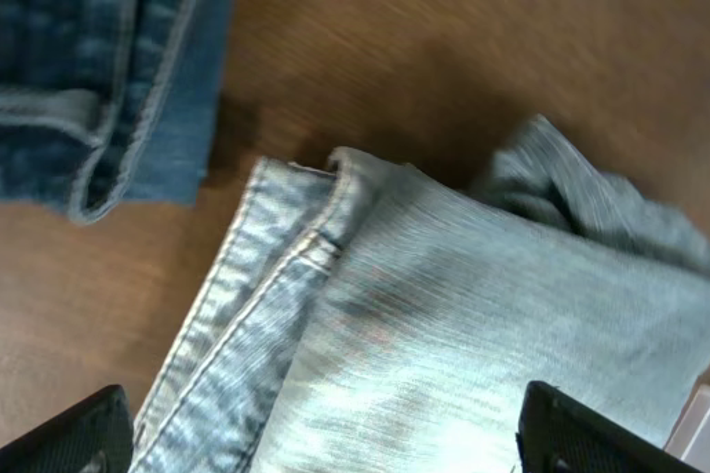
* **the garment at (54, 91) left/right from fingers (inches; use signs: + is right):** -3.0
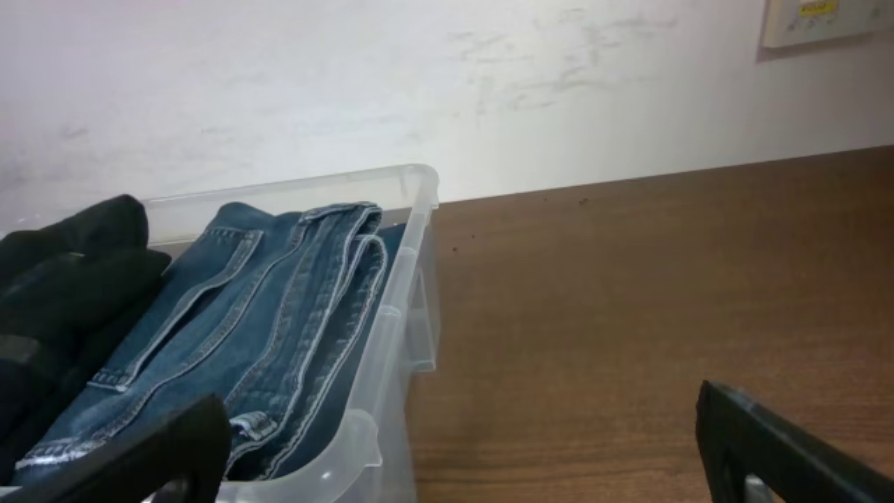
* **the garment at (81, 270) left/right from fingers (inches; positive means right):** -9.2
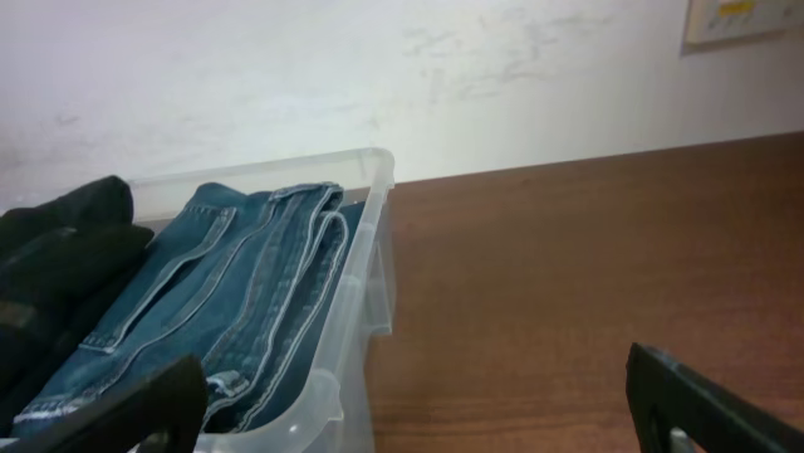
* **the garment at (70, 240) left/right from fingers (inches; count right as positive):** -9.3
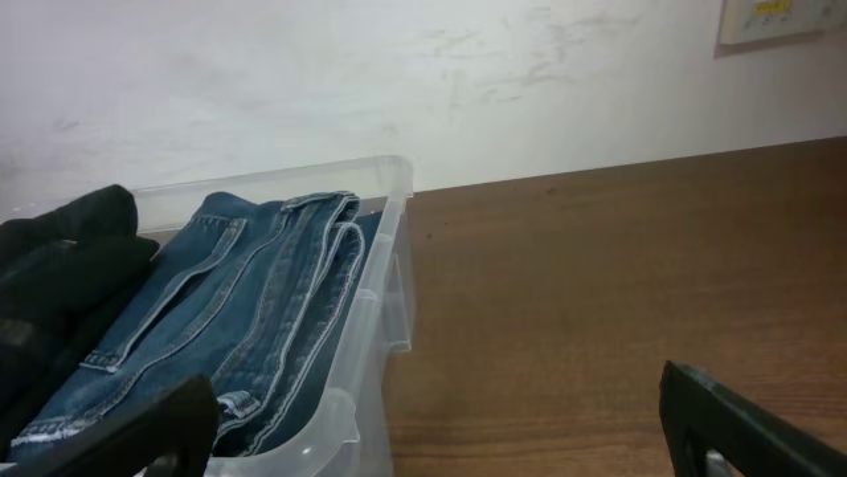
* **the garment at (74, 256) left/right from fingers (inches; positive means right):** -9.2
